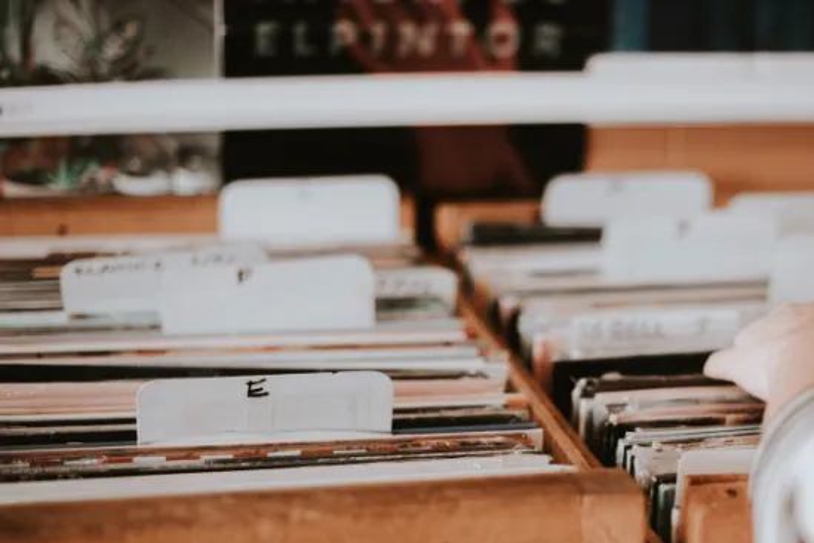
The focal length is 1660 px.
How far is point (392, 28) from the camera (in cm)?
136.7
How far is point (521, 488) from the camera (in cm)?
84.3
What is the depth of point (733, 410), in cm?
104.2
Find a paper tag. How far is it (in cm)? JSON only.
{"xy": [264, 408], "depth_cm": 94.1}
